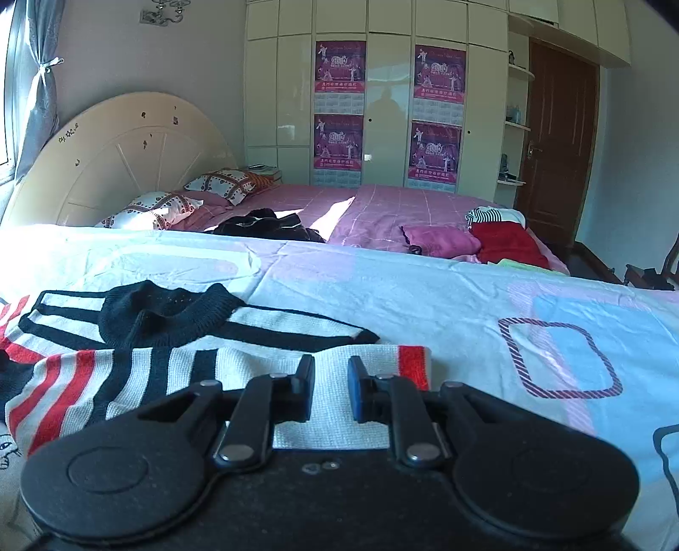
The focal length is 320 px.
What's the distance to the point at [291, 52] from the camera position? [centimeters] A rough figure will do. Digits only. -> 192
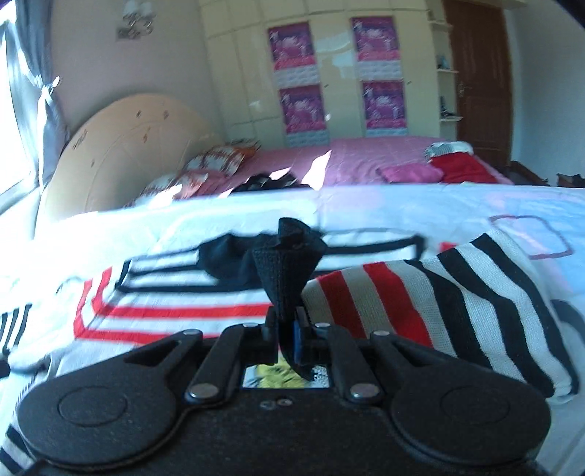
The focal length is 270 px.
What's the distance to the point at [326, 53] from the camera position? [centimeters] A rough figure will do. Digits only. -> 191
